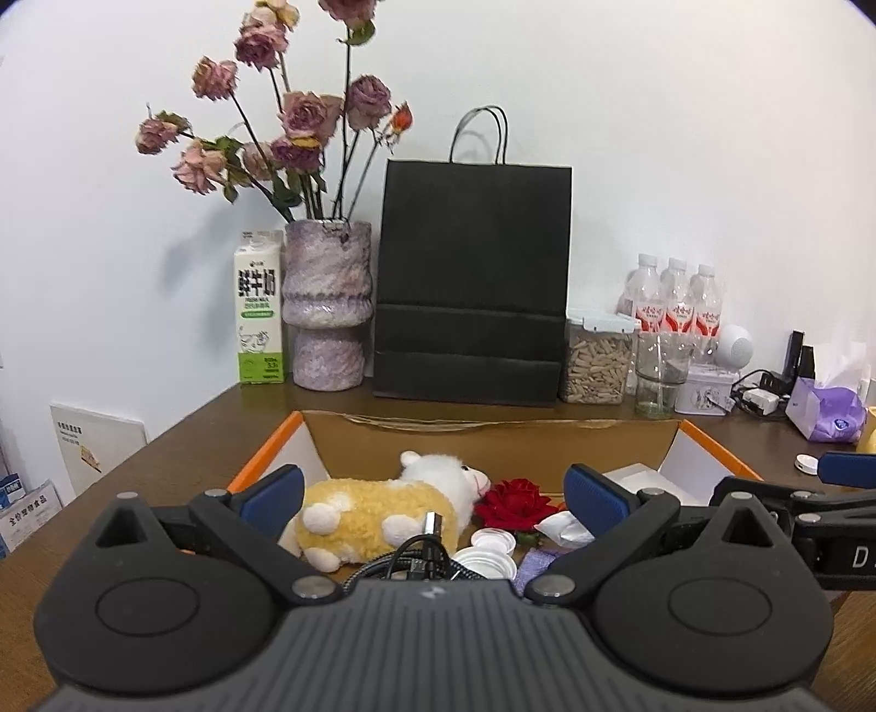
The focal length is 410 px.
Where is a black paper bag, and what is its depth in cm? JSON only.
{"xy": [472, 273], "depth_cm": 52.5}
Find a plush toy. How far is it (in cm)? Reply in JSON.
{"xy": [348, 520], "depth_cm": 21.8}
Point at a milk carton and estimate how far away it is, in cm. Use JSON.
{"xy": [260, 354], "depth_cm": 58.2}
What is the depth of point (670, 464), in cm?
31.1
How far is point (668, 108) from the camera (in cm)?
52.6
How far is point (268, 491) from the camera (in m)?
0.116
